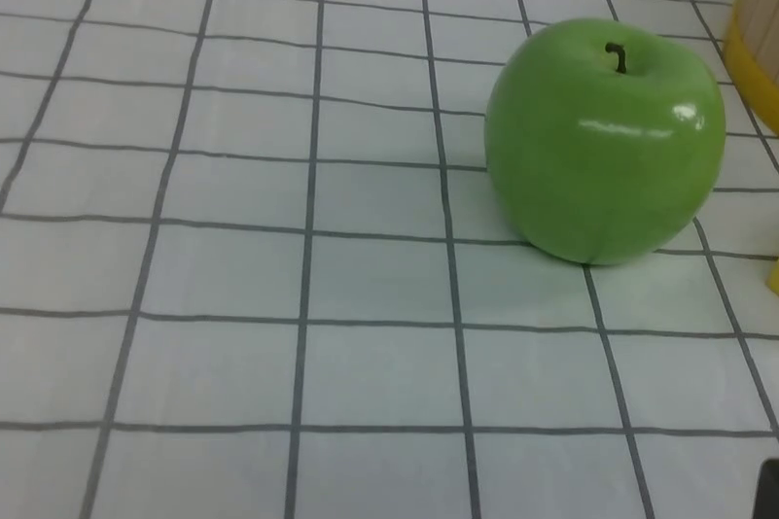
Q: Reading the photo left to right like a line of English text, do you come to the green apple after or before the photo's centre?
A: after
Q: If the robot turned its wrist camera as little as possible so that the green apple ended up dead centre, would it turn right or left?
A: right
